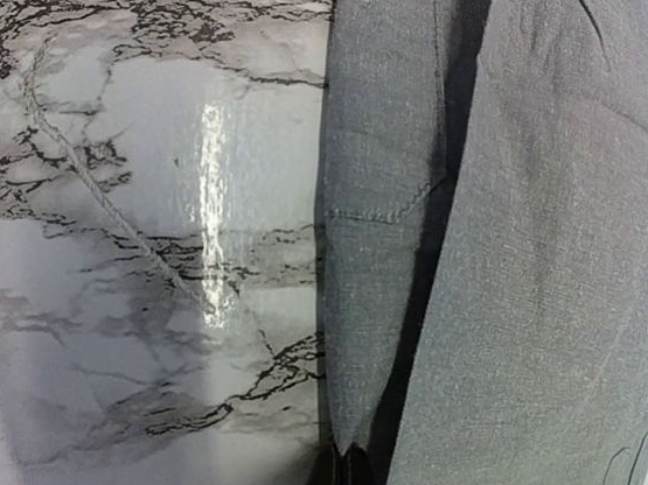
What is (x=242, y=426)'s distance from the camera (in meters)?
0.085

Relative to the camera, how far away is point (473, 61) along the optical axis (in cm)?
11.1

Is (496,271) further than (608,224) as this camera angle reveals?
No

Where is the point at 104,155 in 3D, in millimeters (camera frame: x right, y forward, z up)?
(-48, 76, 19)

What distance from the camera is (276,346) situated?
8.9cm

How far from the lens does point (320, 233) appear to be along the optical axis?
0.094 metres

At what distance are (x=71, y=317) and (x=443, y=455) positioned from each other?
111mm

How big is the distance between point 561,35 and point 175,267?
6.74 inches

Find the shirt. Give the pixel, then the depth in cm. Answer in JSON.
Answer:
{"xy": [542, 266], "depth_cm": 12.2}

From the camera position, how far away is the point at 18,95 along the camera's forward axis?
0.067 metres

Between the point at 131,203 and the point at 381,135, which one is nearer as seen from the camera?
the point at 131,203

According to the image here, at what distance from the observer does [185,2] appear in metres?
0.082

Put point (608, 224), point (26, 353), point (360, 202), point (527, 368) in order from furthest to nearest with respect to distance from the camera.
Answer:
point (608, 224), point (527, 368), point (360, 202), point (26, 353)

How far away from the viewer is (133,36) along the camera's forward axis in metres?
0.078

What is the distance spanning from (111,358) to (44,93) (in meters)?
0.062

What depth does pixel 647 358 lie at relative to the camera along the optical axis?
163 millimetres

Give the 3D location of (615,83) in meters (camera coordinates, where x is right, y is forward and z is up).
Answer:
(0.144, 0.148, 0.082)

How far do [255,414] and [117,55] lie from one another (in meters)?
0.091
